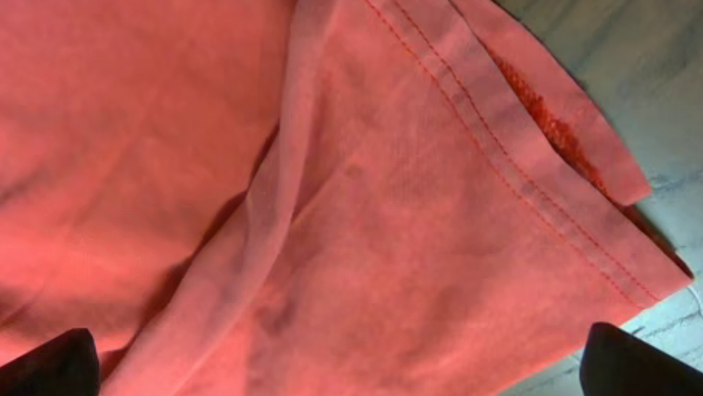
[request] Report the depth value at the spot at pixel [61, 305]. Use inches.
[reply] Roughly 9.0 inches.
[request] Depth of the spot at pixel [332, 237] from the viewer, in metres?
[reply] Somewhere near 0.186 metres.
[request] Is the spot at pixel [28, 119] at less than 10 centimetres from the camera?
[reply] no
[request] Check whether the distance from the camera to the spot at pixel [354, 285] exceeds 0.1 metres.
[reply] yes
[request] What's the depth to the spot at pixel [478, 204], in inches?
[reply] Roughly 6.8 inches from the viewpoint.
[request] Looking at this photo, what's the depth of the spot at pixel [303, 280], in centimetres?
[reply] About 19.5 centimetres.
